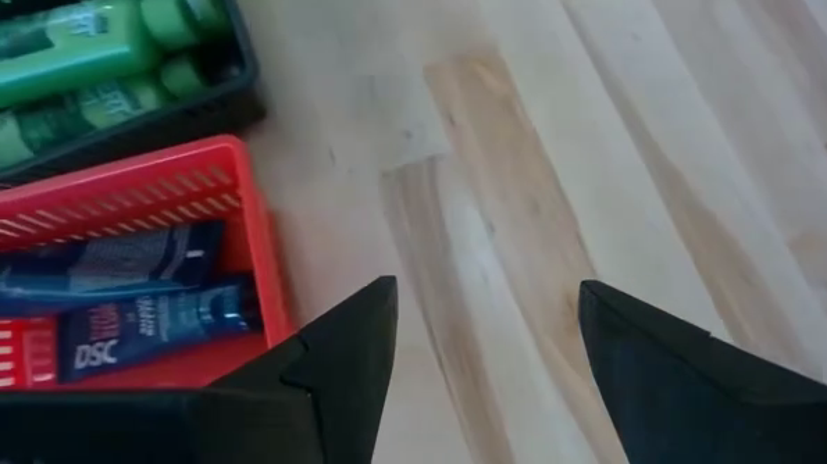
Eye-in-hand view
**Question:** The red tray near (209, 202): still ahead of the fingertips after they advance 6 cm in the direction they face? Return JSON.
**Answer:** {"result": true}

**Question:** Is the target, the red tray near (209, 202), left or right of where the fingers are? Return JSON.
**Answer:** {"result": "left"}

